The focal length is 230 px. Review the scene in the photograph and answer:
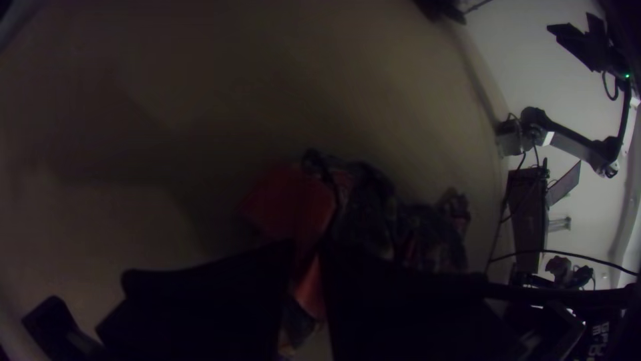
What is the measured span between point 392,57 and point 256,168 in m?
0.219

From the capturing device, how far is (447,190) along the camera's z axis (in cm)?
25.7

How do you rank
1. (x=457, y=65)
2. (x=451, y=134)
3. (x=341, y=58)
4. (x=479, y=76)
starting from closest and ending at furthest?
(x=341, y=58) < (x=451, y=134) < (x=457, y=65) < (x=479, y=76)

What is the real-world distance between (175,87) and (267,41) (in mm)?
89

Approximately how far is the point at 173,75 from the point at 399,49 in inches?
10.60

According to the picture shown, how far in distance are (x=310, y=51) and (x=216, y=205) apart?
15.8 cm

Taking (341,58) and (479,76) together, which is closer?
(341,58)

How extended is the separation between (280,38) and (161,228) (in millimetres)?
183

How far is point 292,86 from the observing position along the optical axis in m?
0.178

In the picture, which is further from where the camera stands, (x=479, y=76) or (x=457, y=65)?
(x=479, y=76)

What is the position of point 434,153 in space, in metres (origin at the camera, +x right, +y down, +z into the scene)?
(0.160, -0.039, 0.250)

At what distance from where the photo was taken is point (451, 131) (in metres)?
0.277

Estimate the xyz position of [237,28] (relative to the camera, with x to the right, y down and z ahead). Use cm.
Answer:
(-5.8, -13.6, 16.1)

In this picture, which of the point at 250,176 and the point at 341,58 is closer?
the point at 250,176

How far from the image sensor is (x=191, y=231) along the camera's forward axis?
13.8cm

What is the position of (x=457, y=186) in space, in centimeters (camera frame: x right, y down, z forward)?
(21.2, 0.2, 26.9)

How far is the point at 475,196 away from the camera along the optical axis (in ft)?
0.971

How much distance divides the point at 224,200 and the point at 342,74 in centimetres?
15.7

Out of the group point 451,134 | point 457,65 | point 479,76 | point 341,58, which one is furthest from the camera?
point 479,76

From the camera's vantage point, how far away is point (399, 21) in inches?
10.42

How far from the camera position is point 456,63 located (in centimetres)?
33.2

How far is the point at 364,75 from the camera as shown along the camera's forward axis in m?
0.213

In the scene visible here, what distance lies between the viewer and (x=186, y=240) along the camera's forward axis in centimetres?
13.6
